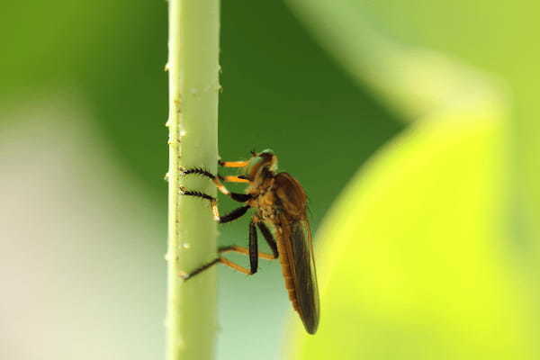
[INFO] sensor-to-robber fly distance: 12.9 centimetres.
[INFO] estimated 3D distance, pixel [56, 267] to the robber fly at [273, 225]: 2.9 centimetres.
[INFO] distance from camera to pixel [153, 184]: 14.1 centimetres.
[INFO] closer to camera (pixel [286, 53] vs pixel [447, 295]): Pixel [447, 295].
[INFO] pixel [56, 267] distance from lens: 14.2 centimetres.
